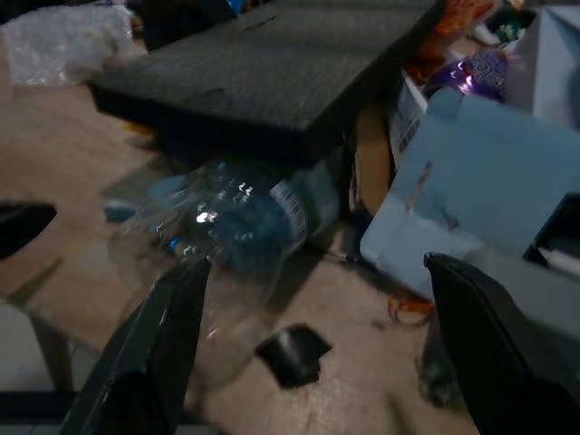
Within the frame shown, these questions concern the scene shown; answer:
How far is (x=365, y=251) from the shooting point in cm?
16.8

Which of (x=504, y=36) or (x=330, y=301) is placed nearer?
(x=330, y=301)

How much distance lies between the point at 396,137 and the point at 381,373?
0.12 meters

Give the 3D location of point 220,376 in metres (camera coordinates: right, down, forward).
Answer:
(-0.026, 0.060, 0.138)

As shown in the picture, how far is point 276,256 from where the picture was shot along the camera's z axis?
14.9 cm

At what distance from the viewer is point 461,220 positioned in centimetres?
15.0

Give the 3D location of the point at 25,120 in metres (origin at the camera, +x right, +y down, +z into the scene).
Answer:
(-0.209, -0.076, 0.290)

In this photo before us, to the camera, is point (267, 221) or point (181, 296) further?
point (267, 221)

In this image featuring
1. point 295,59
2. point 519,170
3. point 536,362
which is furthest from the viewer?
point 295,59

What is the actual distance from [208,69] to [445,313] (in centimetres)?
15.4

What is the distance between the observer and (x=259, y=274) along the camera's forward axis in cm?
14.5

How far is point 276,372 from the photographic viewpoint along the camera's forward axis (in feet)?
0.46

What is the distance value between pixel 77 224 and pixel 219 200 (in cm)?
10.7

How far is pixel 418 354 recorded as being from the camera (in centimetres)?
14.6

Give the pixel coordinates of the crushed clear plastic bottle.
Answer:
(237, 223)

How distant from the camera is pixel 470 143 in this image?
14.3 cm

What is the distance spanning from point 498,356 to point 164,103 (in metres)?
0.15

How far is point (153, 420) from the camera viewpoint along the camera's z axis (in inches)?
2.65
